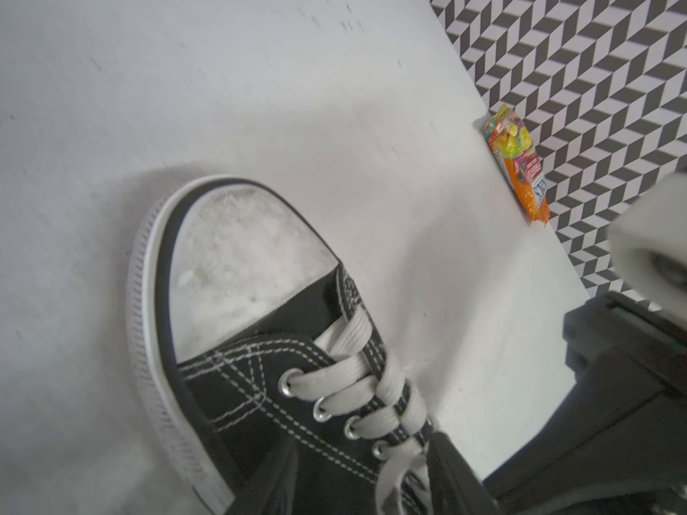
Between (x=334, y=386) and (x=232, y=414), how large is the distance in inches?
1.39

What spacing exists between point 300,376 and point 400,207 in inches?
6.79

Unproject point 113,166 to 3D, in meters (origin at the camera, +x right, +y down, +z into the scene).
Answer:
(-0.096, -0.035, 0.122)

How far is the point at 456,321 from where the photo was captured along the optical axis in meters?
0.234

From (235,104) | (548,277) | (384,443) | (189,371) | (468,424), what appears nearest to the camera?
(189,371)

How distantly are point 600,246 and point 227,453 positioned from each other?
2.154 feet

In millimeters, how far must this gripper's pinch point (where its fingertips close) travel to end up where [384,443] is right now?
31

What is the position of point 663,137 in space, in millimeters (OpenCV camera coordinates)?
(462, -163, 423)

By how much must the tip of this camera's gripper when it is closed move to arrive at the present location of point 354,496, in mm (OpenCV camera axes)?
(4, 34, 17)

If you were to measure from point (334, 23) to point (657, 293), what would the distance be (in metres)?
0.316

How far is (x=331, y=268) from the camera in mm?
123

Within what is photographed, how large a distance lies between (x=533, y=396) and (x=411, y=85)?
0.333 m

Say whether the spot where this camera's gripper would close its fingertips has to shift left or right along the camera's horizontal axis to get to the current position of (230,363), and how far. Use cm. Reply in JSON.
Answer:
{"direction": "left", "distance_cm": 3.6}

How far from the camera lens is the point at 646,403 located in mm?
101

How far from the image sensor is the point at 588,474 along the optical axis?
0.321 feet

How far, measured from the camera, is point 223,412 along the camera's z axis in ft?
0.293

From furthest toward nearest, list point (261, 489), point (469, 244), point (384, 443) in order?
1. point (469, 244)
2. point (384, 443)
3. point (261, 489)

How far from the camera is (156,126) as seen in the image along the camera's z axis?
0.140 metres

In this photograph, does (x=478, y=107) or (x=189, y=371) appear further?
(x=478, y=107)

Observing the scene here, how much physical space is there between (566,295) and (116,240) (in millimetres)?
559

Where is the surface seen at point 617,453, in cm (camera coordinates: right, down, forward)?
(9.5, 6.4, 9.6)

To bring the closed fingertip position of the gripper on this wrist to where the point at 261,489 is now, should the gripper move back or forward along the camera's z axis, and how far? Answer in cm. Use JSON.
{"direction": "back", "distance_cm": 2.9}

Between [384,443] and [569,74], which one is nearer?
[384,443]

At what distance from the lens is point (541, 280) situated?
0.386 metres

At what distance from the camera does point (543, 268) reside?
401mm

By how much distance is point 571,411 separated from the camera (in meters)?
0.112

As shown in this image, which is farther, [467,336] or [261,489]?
[467,336]
